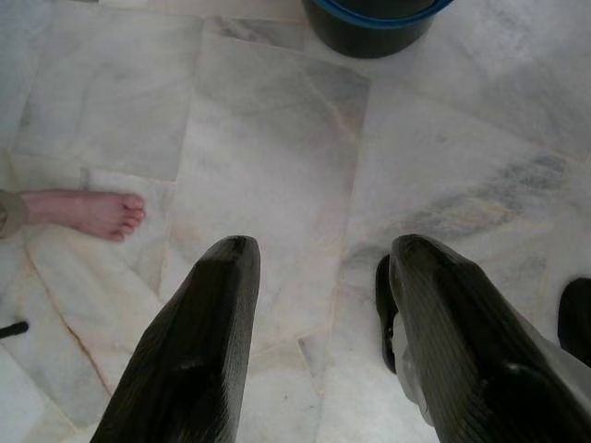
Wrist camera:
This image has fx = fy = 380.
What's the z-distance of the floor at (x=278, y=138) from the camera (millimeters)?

Approx. 655 millimeters

